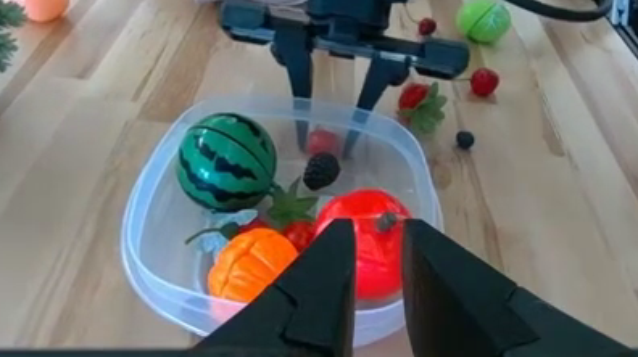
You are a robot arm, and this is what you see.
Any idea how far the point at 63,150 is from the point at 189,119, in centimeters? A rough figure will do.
Around 10 centimeters.
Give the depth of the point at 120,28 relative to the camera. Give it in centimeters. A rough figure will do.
Around 51 centimeters.
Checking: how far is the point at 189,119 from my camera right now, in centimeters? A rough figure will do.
Around 37 centimeters.
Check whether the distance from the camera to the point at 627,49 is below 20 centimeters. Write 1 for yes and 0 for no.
0
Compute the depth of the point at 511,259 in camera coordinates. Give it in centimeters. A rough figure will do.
Around 34 centimeters.
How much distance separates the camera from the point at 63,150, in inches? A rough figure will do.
Around 15 inches.
